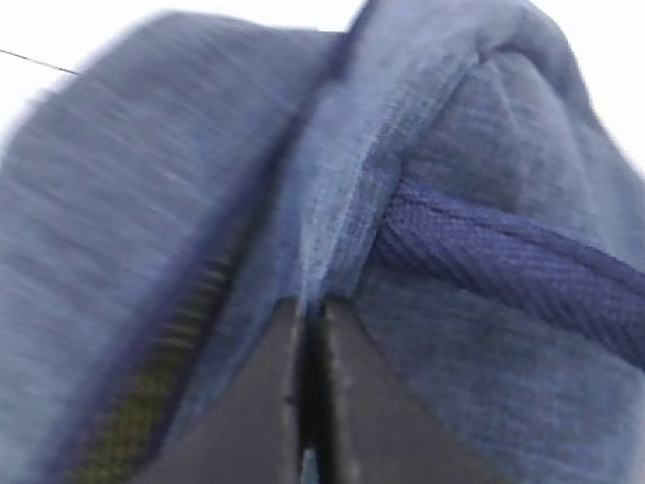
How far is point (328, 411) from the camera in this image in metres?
0.086

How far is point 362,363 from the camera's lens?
0.095 m

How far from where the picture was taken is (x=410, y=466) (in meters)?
0.070

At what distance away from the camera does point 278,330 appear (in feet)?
0.342

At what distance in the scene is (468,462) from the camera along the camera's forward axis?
2.82 inches

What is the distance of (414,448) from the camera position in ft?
0.243

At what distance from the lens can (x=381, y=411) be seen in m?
0.082

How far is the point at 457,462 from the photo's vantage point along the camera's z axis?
2.81 inches

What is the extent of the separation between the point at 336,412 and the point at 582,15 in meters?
0.262

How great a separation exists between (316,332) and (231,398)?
0.080 feet

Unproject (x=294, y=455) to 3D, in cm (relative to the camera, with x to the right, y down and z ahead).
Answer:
(-0.3, 2.4, 7.5)

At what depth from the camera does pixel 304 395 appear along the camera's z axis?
0.335 feet

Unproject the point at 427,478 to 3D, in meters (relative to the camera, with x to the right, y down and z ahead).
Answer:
(0.011, 0.024, 0.068)

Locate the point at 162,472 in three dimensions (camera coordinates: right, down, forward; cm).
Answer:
(-1.7, 2.4, 6.9)
